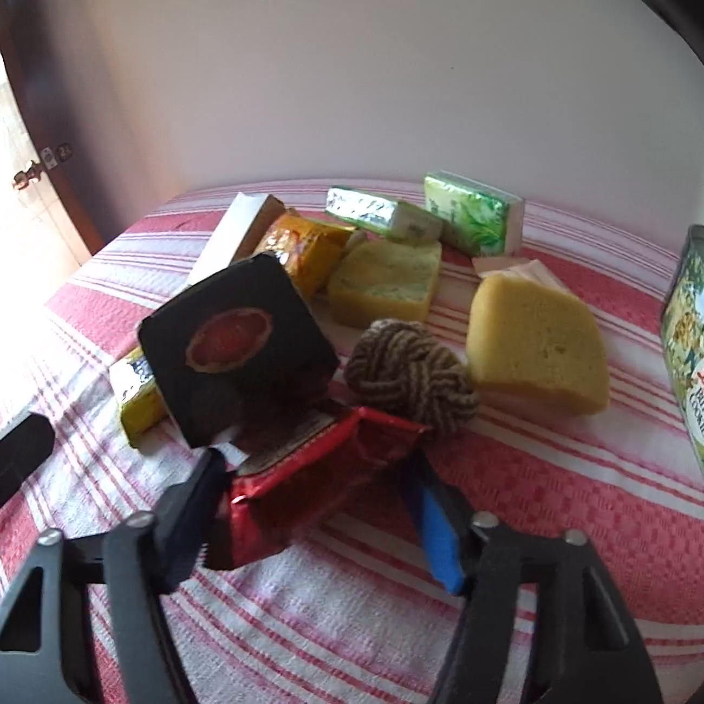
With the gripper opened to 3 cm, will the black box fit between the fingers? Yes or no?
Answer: no
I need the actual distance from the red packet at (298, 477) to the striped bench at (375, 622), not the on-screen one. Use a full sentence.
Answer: The vector from the red packet to the striped bench has a length of 5.9 cm.
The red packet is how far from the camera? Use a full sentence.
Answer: Seen from the camera, the red packet lies at a depth of 8.9 cm.
